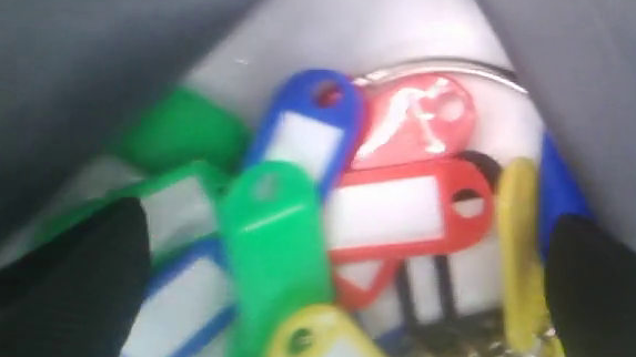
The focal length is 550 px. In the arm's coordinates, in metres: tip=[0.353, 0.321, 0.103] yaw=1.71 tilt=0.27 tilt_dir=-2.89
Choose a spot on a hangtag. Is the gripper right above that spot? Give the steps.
Hangtag: pixel (311, 129)
Spot straight below the gripper: (350, 232)
Offset right in the picture ~ -0.010 m
Offset up in the picture ~ 0.025 m
Picture right, in the arm's axes = (cos(yaw), sin(yaw)) = (cos(1.71), sin(1.71)) = (-0.139, 0.990)
Picture up, in the arm's axes = (-sin(yaw), cos(yaw)) = (-0.990, -0.139)
Move = offset right * picture right + offset up * picture up = -0.010 * (-0.139, 0.990) + 0.025 * (-0.990, -0.139) = (-0.023, -0.013) m
New position = tip + move = (0.353, 0.321) + (-0.023, -0.013) = (0.330, 0.308) m
Distance to move = sqrt((-0.023)**2 + (-0.013)**2) = 0.026 m
Lined up (within 0.02 m)? 0.026 >= 0.02, so no
